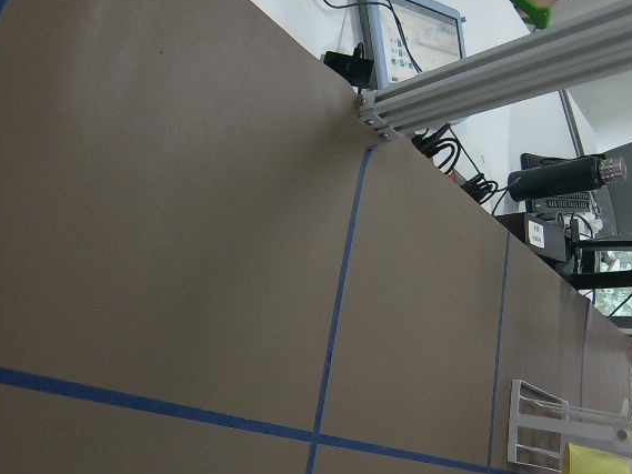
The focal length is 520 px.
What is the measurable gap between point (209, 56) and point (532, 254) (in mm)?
747

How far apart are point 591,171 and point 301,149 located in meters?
0.78

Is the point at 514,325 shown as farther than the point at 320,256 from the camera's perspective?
Yes

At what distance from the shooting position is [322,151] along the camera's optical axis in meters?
0.59

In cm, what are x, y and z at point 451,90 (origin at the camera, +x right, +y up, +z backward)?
(14.4, 15.6, -55.3)

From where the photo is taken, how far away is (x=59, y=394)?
14.14 inches

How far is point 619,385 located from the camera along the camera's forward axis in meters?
1.31

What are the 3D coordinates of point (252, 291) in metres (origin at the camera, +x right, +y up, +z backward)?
(-0.061, -0.052, -0.493)

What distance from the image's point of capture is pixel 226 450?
453mm

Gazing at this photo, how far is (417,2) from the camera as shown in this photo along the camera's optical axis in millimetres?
915

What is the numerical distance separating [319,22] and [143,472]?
0.63 metres

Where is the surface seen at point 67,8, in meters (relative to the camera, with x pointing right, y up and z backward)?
(-0.190, 0.175, -0.392)

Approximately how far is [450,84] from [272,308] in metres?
0.30

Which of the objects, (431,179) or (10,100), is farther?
(431,179)

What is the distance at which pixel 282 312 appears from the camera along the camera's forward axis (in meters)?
0.52

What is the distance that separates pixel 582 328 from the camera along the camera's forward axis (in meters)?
1.15

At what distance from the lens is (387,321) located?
0.64 meters

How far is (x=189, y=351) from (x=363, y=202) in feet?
0.95

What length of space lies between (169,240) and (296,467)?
0.26 metres

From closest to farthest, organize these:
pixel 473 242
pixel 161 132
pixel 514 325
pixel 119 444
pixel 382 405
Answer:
pixel 119 444
pixel 161 132
pixel 382 405
pixel 473 242
pixel 514 325

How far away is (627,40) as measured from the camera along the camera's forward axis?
1.467ft

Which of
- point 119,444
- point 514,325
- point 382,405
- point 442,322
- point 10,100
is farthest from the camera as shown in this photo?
point 514,325

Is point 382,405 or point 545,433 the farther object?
point 545,433
